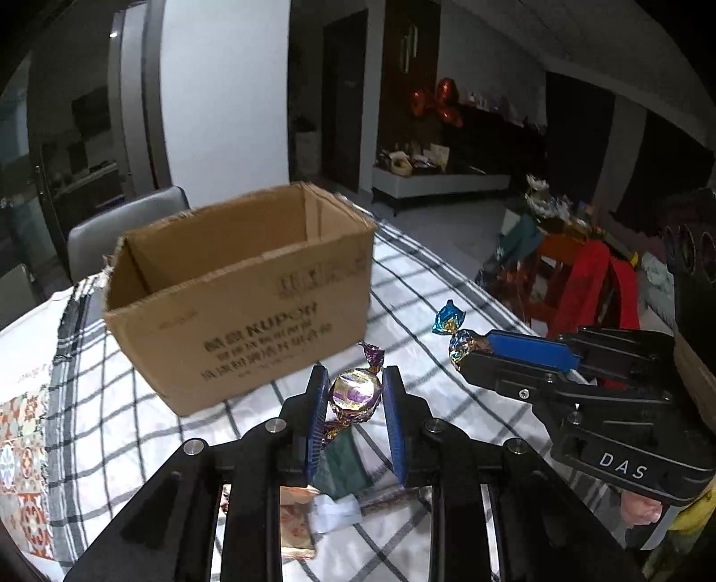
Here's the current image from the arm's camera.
**Question:** Quick one: the red chair @ (586, 286) or the orange packet @ (295, 524), which is farther out from the camera? Reply in plain English.
**Answer:** For the orange packet @ (295, 524) versus the red chair @ (586, 286), the deeper object is the red chair.

**Question:** Which one is more distant from the lens: pixel (168, 297) or the green packet @ (344, 466)? Reply in plain English.
**Answer:** Comparing pixel (168, 297) with the green packet @ (344, 466), the object at greater depth is the green packet @ (344, 466).

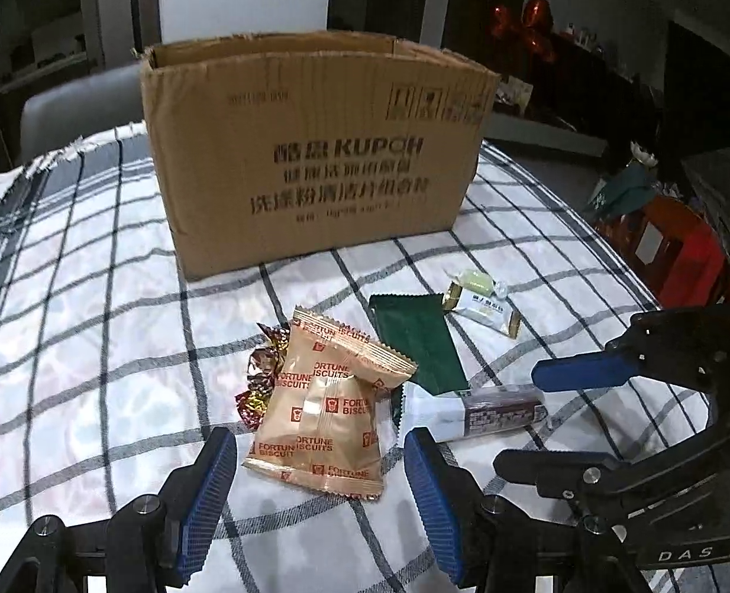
**Question:** Quick one: the tan fortune biscuit packet @ (324, 413) or the open cardboard box @ (317, 147), which is farther out from the camera? Reply in plain English.
**Answer:** For the open cardboard box @ (317, 147) versus the tan fortune biscuit packet @ (324, 413), the deeper object is the open cardboard box.

**Question:** Which one is more distant from the lens: the pale green candy @ (472, 282) or the dark green packet @ (418, 339)? Reply in plain English.
**Answer:** Comparing the pale green candy @ (472, 282) with the dark green packet @ (418, 339), the object at greater depth is the pale green candy.

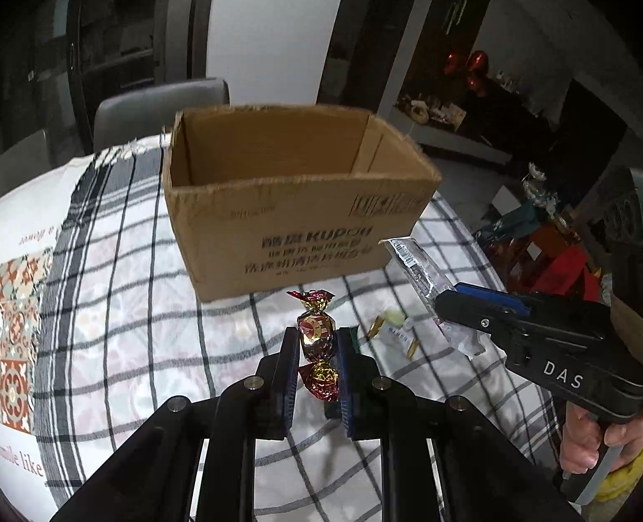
**Question:** Quick one: the open cardboard box @ (295, 221) or pixel (444, 94), which is farther out from the camera? Reply in plain English.
**Answer:** For pixel (444, 94) versus the open cardboard box @ (295, 221), the deeper object is pixel (444, 94).

**Question:** Which one is more distant from the lens: pixel (511, 345) or pixel (382, 430)? Reply in plain English.
**Answer:** Comparing pixel (511, 345) with pixel (382, 430), the object at greater depth is pixel (511, 345).

